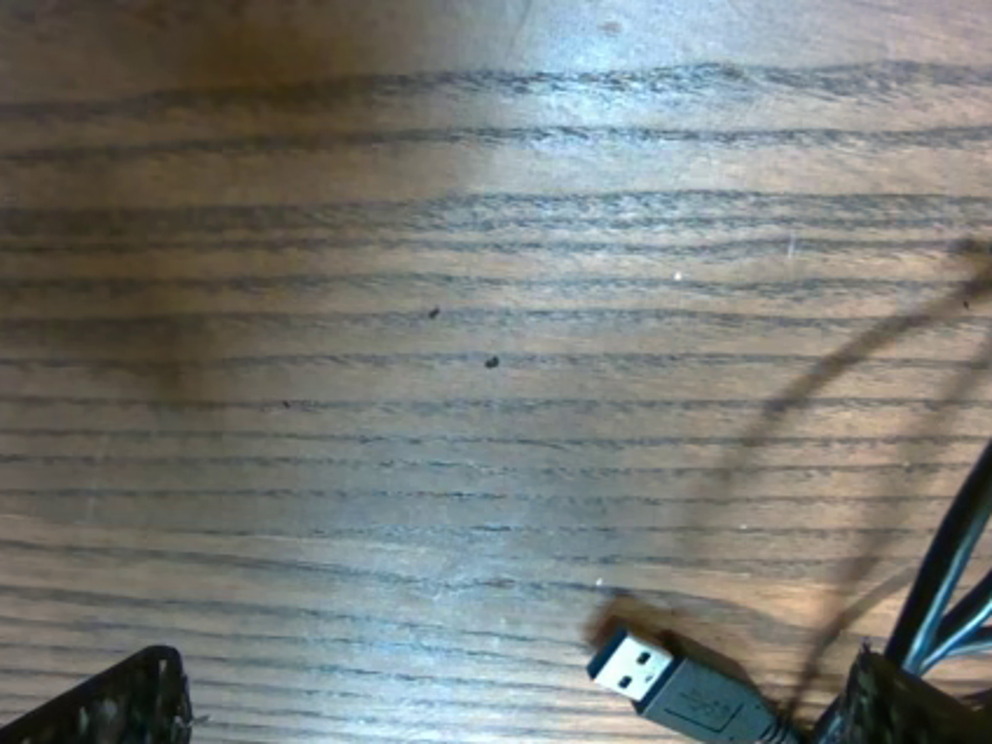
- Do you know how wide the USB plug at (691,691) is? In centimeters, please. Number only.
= 1.8
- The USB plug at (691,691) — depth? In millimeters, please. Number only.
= 149
